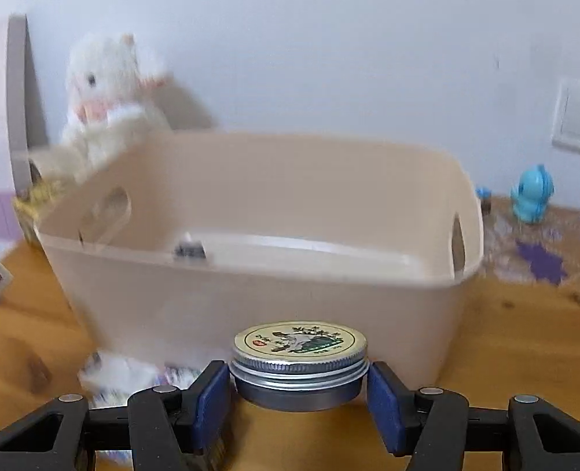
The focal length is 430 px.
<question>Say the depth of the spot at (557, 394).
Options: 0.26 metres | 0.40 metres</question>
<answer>0.26 metres</answer>
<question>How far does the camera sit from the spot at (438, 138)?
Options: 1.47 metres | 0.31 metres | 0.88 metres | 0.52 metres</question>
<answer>0.52 metres</answer>
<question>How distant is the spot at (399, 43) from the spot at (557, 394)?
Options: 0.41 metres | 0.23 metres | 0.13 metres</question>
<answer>0.41 metres</answer>
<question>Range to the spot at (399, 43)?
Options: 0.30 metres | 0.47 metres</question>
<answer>0.47 metres</answer>
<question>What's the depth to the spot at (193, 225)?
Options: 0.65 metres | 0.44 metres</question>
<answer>0.44 metres</answer>
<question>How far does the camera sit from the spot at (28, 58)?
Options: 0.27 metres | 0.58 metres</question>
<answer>0.58 metres</answer>
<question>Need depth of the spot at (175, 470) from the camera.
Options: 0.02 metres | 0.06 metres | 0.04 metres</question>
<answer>0.06 metres</answer>
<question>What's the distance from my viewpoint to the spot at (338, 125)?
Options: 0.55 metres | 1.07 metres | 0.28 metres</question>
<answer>0.55 metres</answer>
